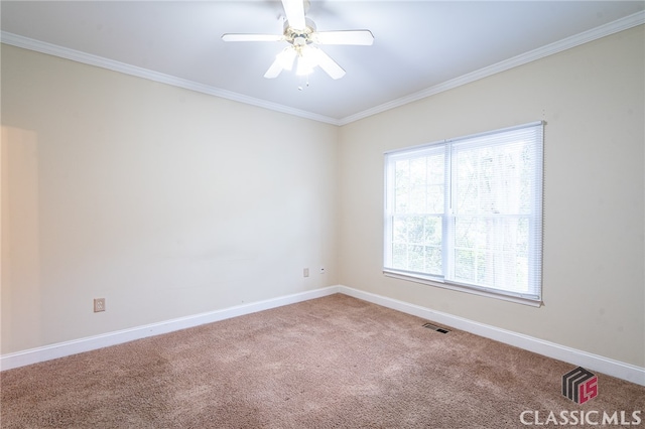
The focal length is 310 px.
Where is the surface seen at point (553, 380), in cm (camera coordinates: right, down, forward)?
(170, 122, 227)

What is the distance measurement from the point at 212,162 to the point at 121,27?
4.80 feet

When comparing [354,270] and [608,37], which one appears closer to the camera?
[608,37]

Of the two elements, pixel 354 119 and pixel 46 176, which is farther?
pixel 354 119

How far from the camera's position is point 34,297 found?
2570 mm

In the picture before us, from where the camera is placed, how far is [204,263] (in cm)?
347

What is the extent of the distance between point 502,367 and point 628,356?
849 millimetres

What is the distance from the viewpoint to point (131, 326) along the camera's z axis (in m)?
3.00

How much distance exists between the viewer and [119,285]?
9.69 feet

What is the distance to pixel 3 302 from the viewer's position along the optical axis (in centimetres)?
245

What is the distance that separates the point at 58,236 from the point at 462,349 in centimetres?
370

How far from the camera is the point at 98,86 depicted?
9.35ft

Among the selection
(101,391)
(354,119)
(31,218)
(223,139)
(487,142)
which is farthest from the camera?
(354,119)

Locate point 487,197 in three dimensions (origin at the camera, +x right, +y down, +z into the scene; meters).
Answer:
(1.64, -0.17, 3.06)

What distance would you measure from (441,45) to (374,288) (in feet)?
9.64

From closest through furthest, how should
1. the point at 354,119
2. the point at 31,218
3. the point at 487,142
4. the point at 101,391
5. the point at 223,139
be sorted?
the point at 101,391, the point at 31,218, the point at 487,142, the point at 223,139, the point at 354,119

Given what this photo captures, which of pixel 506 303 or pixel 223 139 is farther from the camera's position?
pixel 223 139

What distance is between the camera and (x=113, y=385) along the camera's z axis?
223cm

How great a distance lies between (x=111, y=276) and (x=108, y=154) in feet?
3.78

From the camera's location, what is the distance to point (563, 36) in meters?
2.49

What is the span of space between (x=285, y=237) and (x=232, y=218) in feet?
2.65

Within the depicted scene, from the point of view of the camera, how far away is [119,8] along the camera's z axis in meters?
2.16

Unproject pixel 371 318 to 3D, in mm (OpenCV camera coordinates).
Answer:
(570, 1217, 3594)
